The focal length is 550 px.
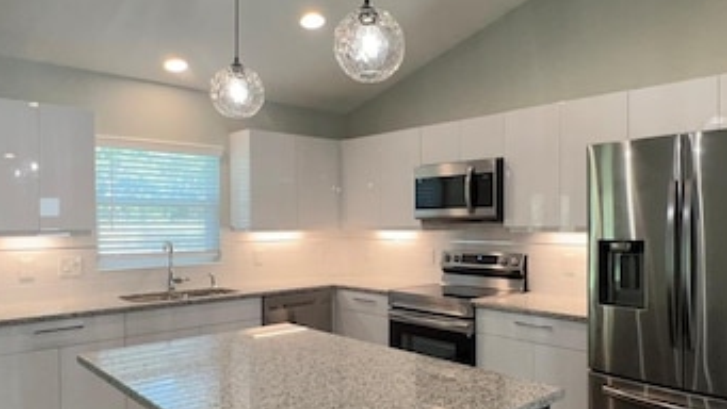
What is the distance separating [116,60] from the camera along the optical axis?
393 centimetres

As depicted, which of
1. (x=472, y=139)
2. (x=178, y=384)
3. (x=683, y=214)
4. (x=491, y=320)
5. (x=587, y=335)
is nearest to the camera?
(x=178, y=384)

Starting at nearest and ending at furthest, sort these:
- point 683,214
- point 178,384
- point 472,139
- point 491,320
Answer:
point 178,384 < point 683,214 < point 491,320 < point 472,139

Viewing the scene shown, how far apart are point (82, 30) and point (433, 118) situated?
2.52 m

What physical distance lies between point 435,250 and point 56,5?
2.96 meters

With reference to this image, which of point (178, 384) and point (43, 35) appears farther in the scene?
point (43, 35)

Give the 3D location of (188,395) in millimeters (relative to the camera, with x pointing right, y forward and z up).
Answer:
(-510, 1679, -570)

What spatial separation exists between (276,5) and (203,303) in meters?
2.00

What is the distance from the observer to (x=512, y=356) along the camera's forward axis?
318 centimetres

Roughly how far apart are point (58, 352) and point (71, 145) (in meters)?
1.27

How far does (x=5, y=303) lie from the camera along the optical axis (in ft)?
12.0

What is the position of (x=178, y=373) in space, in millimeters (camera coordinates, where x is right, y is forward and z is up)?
(-617, 1922, -578)

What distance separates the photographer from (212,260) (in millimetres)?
4561

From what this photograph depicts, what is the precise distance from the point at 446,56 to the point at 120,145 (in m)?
2.56

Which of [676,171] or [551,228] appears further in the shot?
[551,228]

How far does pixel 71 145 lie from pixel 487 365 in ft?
9.61

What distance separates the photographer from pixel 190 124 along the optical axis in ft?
14.7

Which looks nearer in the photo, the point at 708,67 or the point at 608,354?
the point at 608,354

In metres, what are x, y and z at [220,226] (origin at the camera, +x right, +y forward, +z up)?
(-1.13, 4.61, -0.19)

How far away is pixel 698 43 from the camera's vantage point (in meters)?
3.07

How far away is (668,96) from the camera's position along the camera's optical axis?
284 centimetres

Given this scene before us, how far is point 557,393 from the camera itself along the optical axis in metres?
1.57

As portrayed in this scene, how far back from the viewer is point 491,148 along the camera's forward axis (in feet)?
12.3
